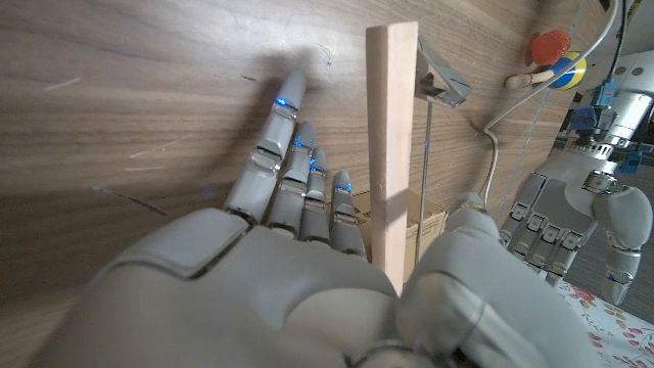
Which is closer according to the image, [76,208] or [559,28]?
[76,208]

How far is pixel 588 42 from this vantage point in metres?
0.48

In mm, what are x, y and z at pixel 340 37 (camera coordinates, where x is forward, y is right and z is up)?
(176, 7, 110)

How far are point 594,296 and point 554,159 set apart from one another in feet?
2.45

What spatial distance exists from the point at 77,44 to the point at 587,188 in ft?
1.60

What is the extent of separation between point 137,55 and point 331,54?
0.12 meters

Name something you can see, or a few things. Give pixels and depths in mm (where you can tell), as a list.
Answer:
- stick (393,133)
- red-headed maraca (541,53): 345 mm

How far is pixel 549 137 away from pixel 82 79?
0.82 meters

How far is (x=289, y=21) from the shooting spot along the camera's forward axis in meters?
0.15

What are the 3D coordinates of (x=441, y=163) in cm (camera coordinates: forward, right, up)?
(32.5, 15.8, 3.8)

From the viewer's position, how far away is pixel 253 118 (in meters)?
0.16

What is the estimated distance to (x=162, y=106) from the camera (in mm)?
130

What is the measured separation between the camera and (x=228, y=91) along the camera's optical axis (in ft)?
0.48

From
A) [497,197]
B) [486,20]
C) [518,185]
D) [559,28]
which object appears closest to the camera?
[486,20]

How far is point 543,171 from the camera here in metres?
0.33

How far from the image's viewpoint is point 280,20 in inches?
5.86

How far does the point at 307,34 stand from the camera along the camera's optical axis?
0.529ft

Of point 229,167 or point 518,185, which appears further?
point 518,185
